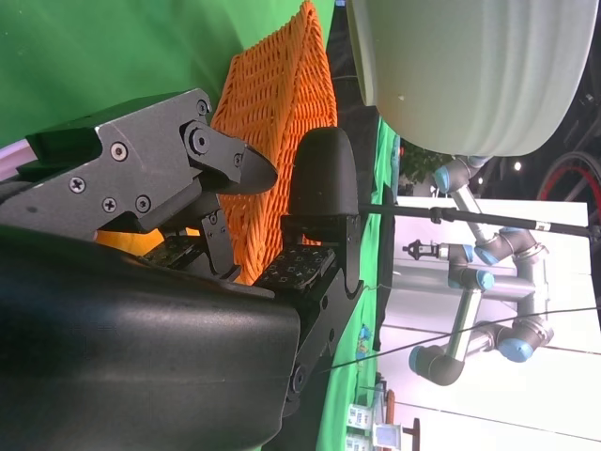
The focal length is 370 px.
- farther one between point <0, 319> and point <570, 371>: point <570, 371>
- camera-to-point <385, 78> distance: 22.9 cm
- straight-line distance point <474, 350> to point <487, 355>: 35.1 cm
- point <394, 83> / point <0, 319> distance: 22.2 cm
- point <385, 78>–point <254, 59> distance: 17.6 cm
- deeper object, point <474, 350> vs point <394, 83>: point <474, 350>
